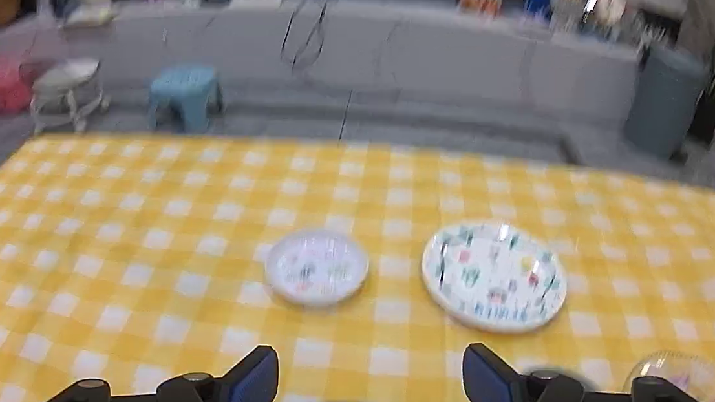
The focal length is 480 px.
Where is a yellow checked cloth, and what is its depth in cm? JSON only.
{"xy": [114, 258], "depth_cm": 46.3}
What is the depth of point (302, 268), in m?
0.47
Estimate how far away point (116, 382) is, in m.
0.35
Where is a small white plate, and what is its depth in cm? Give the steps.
Pixel: (311, 267)
Edges: (265, 268), (368, 268)
Size in the image = 368 - 265 = 103 px
Physical size: about 9.9 cm
Distance from the camera = focal length * physical size / size in the image = 480 * 9.9 / 103 = 46.1 cm
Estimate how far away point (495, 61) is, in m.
1.67
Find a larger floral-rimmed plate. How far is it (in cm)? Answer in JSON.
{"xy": [491, 276], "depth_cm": 47.3}
